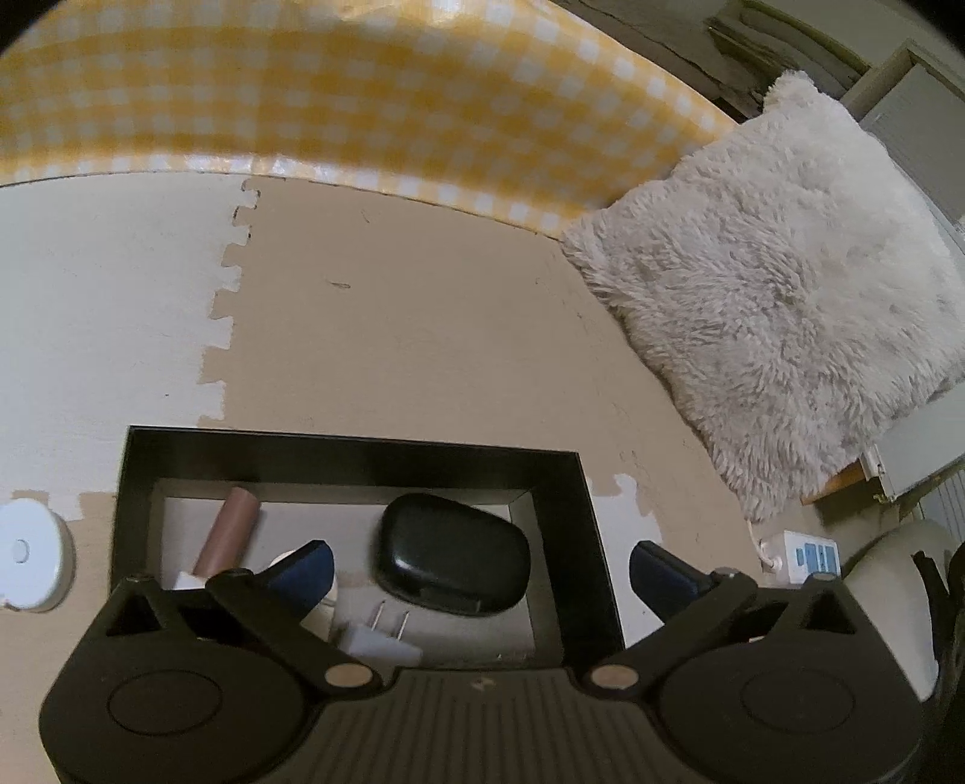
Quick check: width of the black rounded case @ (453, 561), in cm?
5 cm
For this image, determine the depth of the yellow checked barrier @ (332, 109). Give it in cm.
27 cm
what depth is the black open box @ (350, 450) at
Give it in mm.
174 mm
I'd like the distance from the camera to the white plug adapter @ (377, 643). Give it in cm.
17 cm
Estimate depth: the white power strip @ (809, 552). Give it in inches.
15 in
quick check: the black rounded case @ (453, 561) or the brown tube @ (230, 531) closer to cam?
the brown tube
